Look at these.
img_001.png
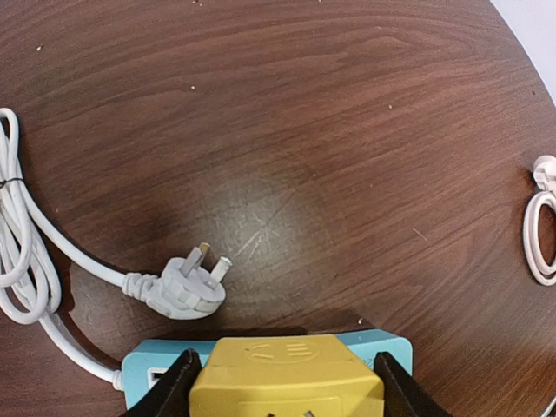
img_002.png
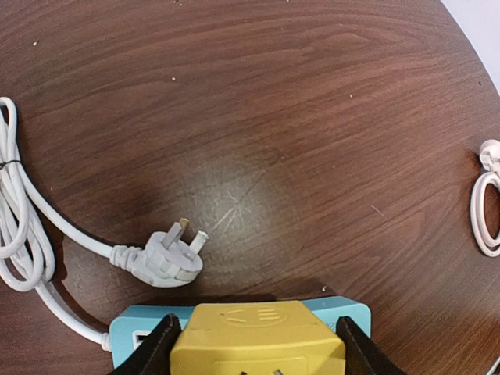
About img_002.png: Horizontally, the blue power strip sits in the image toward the left.
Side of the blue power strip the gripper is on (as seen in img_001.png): right
